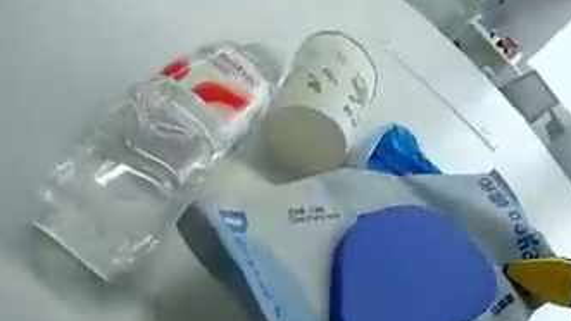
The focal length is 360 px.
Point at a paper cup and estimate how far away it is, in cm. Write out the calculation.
Pixel: (318, 109)
Edge pixels: (284, 86), (359, 121)
Span in the image = sqrt((359 - 284)**2 + (121 - 86)**2) = 83 px
Real span ~ 5.0 cm
Distance from the camera = focal length * real span / span in the image = 360 * 5.0 / 83 = 21.7 cm
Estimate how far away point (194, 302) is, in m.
0.157
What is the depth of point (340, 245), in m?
0.157
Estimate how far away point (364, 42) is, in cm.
47.5
